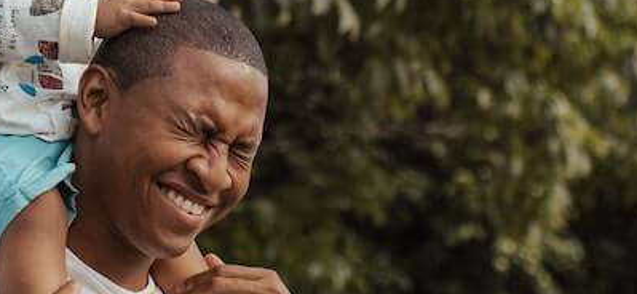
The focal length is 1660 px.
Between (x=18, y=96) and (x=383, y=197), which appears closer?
(x=18, y=96)

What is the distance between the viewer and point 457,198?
12630 mm

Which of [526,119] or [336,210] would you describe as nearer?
[526,119]

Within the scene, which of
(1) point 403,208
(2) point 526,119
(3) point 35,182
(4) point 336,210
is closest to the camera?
(3) point 35,182

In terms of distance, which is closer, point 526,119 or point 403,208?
point 526,119

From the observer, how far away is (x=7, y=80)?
2347 mm

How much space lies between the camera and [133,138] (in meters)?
2.25

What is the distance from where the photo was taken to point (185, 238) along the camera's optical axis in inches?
89.8

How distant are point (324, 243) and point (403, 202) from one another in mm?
4095

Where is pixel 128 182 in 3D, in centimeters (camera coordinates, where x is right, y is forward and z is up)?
(-26, 226, -5)

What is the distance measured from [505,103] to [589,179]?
1783mm

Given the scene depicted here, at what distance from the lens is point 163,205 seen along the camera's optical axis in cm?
225

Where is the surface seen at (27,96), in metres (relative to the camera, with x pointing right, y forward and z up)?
(-0.42, 2.36, 0.07)

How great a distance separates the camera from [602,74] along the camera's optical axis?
8.00m

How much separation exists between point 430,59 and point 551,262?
6.15m

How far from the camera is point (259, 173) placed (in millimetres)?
10952

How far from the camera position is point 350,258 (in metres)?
9.94

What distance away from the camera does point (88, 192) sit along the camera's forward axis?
7.65 feet

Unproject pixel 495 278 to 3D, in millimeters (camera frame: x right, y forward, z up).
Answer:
(1371, 13145, -1025)

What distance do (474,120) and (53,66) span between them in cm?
613

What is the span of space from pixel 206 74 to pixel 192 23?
9 cm

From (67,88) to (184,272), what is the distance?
1.11 feet

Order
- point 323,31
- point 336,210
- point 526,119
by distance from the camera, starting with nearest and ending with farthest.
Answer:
point 323,31
point 526,119
point 336,210
